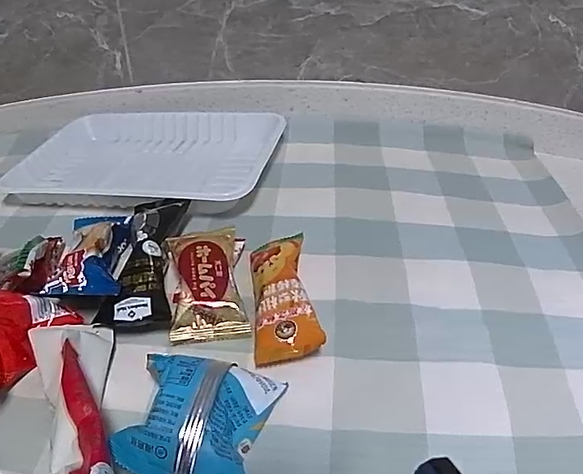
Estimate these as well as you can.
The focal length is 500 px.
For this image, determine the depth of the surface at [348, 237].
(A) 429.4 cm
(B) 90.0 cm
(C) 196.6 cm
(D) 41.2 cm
(D) 41.2 cm

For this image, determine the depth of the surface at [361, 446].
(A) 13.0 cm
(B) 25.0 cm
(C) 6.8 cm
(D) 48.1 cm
(B) 25.0 cm

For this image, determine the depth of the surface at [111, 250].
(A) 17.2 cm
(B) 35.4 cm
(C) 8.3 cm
(B) 35.4 cm

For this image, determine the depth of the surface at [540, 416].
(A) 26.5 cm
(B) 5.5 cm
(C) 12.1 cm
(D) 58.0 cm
(A) 26.5 cm

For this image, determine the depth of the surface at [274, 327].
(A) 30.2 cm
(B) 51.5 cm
(A) 30.2 cm

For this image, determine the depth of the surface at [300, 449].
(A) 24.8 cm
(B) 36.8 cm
(A) 24.8 cm

